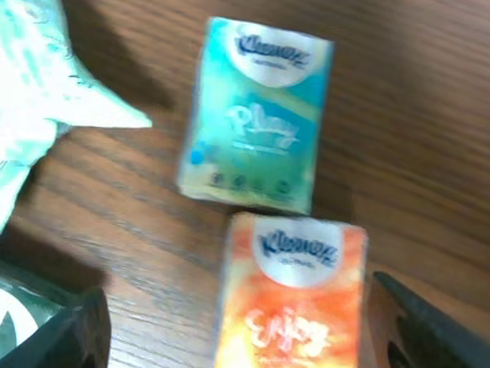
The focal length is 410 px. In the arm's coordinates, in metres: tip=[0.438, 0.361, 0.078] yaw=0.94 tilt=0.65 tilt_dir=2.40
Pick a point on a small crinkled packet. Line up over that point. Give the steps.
Small crinkled packet: at (294, 281)
Where the gripper would land: (211, 289)
Gap right in the image: about 0.028 m
Gap up in the image: about 0.006 m
Image right, in the arm's axes = (cos(yaw), sin(yaw)) = (cos(0.94), sin(0.94)) = (0.590, 0.808)
Image up, in the arm's axes = (-sin(yaw), cos(yaw)) = (-0.808, 0.590)
Move = gap right * image right + gap up * image up = 0.028 * (0.590, 0.808) + 0.006 * (-0.808, 0.590) = (0.012, 0.026) m
New position = tip + move = (0.438, 0.361) + (0.012, 0.026) = (0.450, 0.387) m
Length of the move = sqrt(0.012^2 + 0.026^2) = 0.029 m
Lined up before the move (within 0.02 m)? 0.029 >= 0.02, so no
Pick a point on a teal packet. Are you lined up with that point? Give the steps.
Teal packet: at (249, 158)
Where the gripper would land: (211, 289)
Gap right in the image: about 0.011 m
Gap up in the image: about 0.050 m
Image right, in the arm's axes = (cos(yaw), sin(yaw)) = (cos(0.94), sin(0.94)) = (0.590, 0.808)
Image up, in the arm's axes = (-sin(yaw), cos(yaw)) = (-0.808, 0.590)
Move = gap right * image right + gap up * image up = 0.011 * (0.590, 0.808) + 0.050 * (-0.808, 0.590) = (-0.034, 0.038) m
New position = tip + move = (0.438, 0.361) + (-0.034, 0.038) = (0.404, 0.399) m
Length of the move = sqrt((-0.034)^2 + 0.038^2) = 0.051 m
Lined up (within 0.02 m)? 0.051 >= 0.02, so no
